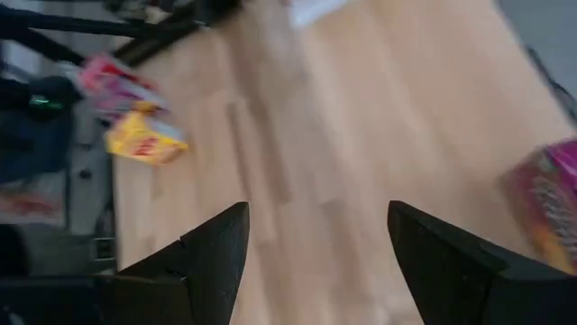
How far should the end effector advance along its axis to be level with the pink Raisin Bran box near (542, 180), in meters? 0.065 m.
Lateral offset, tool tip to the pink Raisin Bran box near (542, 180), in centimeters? Right by 13.9 cm.
